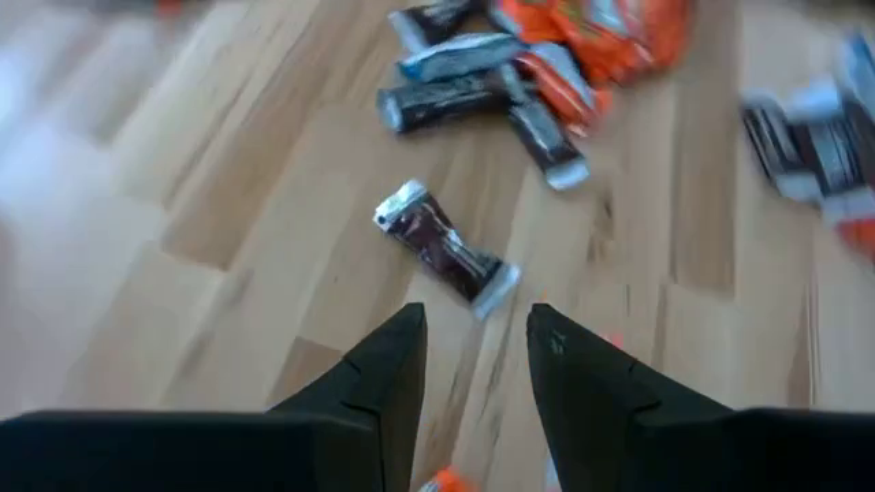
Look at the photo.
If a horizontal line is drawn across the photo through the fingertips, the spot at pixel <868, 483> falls below it.
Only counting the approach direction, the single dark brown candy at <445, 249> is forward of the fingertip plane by 4.6 inches.
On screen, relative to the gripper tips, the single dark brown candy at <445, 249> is higher.
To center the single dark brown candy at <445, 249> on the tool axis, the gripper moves 0.3 inches to the left and 0.9 inches down.
